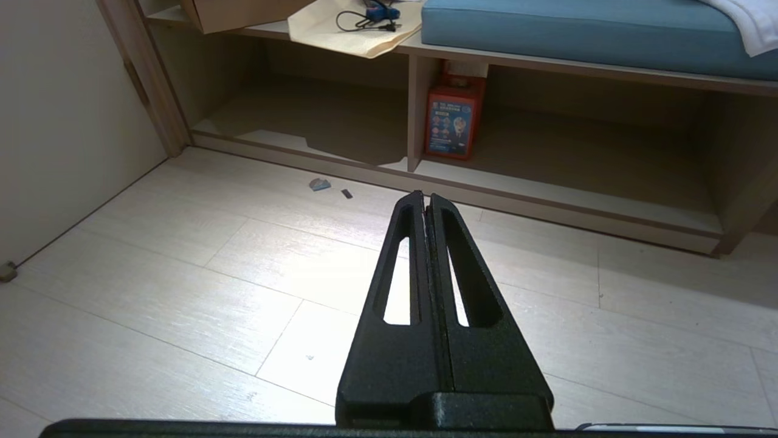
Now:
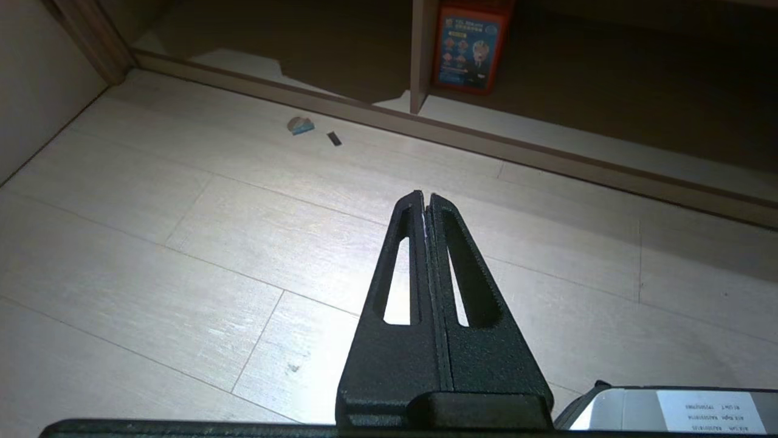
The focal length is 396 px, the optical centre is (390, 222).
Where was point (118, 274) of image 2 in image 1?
[165, 287]
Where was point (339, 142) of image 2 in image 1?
[351, 196]
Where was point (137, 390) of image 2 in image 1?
[174, 374]
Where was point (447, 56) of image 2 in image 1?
[435, 129]
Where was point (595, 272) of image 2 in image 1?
[562, 286]
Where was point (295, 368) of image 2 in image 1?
[311, 358]
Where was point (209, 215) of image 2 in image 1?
[243, 246]
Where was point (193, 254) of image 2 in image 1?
[229, 273]
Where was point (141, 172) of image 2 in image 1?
[190, 216]
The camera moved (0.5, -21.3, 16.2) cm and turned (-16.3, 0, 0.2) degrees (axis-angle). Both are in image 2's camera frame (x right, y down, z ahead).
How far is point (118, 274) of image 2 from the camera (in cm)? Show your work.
Same point in image 1: (165, 287)
Lens distortion: small
With the camera's turn undone = (165, 287) rotated by (16.3, 0, -0.2) degrees = (166, 174)
Parallax in y = 174 − 274 = -100 px
Pixels from centre = 174 − 222 = -48 px
Depth = (focal length × move down − pixels from centre × move ahead) ÷ parallax = (396 × (-21.3) − (-48) × 16.2) ÷ (-100) = (-8434.8 − (-777.6)) ÷ (-100) = -7657.2 ÷ (-100) = 76.6 cm
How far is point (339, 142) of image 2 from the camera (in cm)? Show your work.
Same point in image 1: (351, 196)
Lens distortion: small
With the camera's turn undone = (351, 196) rotated by (16.3, 0, -0.2) degrees = (348, 78)
Parallax in y = 78 − 142 = -64 px
Pixels from centre = 78 − 222 = -144 px
Depth = (focal length × move down − pixels from centre × move ahead) ÷ parallax = (396 × (-21.3) − (-144) × 16.2) ÷ (-64) = (-8434.8 − (-2332.8)) ÷ (-64) = -6102 ÷ (-64) = 95.3 cm
